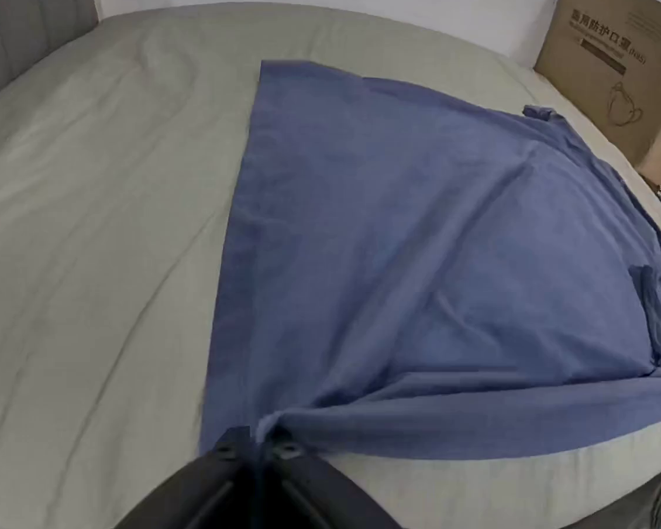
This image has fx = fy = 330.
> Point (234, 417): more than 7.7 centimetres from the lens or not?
Yes.
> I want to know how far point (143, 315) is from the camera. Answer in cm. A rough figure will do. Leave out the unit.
16
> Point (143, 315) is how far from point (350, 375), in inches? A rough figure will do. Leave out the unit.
5
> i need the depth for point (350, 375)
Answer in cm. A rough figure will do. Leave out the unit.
17
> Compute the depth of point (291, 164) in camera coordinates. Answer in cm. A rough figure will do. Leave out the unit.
27
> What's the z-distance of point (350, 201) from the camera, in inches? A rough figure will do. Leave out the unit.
10
